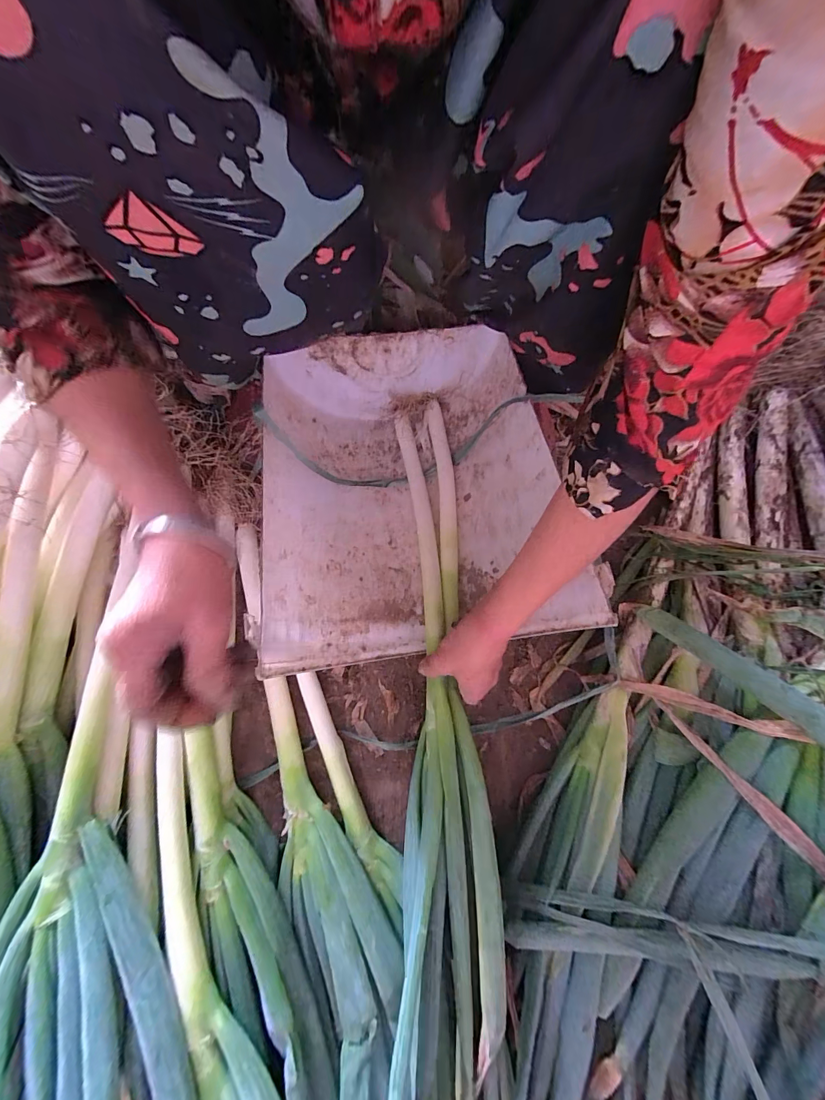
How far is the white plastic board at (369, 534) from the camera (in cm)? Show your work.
Edge pixels: (262, 578), (610, 578)
Physical size ≈ 40.1 cm
Apparent size = 610 - 262 = 348 px
Focal length ≈ 370 px
Depth = focal length × physical size / apparent size = 370 × 40.1 / 348 = 42.6 cm
